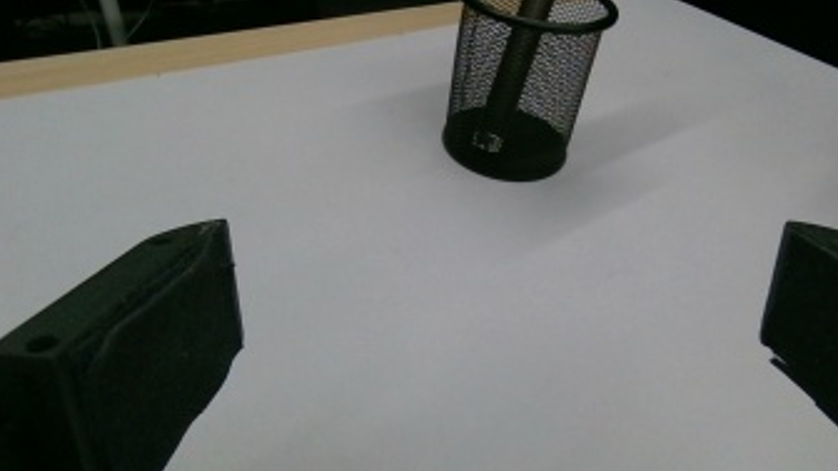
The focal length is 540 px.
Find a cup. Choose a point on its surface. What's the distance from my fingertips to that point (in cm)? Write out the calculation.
Where the fingertips would meet: at (514, 249), depth: about 11.2 cm
Cup: at (527, 78), depth: about 29.0 cm
Ahead = object depth - fingertip depth = 29.0 - 11.2 = 17.8 cm
Right of the fingertips: about 2.3 cm
Down from the fingertips: about -8.8 cm
Total distance = sqrt(ahead^2 + right^2 + down^2) = sqrt(17.8^2 + 2.3^2 + (-8.8)^2) = 20.0 cm
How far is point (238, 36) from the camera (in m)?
0.477
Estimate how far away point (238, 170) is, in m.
0.305
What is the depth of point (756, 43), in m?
0.595
